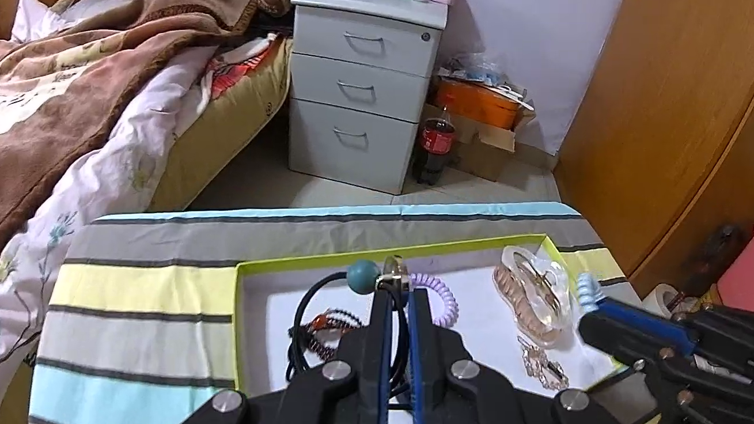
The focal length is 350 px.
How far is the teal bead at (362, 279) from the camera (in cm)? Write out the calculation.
True size ≈ 1.4 cm
Endpoints: (360, 294), (365, 259)
Apparent size = √((365 − 360)² + (294 − 259)²) = 35 px
Distance from the camera = focal length × true size / apparent size = 350 × 1.4 / 35 = 14.0 cm
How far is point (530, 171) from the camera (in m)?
1.454
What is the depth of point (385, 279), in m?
0.125
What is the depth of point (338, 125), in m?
1.018
